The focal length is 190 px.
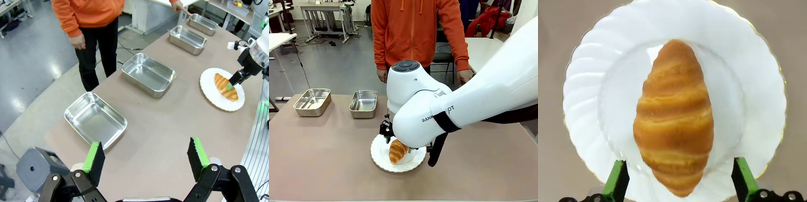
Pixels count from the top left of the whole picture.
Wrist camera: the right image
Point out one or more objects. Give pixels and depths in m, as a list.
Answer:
- bread (674, 118): 0.140 m

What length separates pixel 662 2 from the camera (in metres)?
0.146

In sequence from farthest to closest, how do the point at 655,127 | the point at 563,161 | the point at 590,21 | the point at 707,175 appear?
the point at 563,161 → the point at 707,175 → the point at 590,21 → the point at 655,127

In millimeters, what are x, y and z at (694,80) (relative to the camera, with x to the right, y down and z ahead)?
(17, -16, 146)

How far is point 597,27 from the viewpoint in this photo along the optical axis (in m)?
0.156

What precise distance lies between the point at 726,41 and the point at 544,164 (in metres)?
0.284

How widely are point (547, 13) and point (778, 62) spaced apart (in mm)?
248

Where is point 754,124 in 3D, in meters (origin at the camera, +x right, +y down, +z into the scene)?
(0.077, 0.022, 0.171)

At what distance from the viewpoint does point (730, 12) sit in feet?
0.465

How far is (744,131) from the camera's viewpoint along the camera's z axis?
0.575ft

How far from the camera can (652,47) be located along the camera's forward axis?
0.163 meters

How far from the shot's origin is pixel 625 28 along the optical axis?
15.7 centimetres

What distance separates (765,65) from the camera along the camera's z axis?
0.496 feet

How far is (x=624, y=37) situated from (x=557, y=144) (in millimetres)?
163

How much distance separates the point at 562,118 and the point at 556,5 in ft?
0.432

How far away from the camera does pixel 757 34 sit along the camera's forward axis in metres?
0.144

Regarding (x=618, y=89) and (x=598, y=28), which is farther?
(x=618, y=89)

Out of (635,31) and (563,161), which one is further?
(563,161)
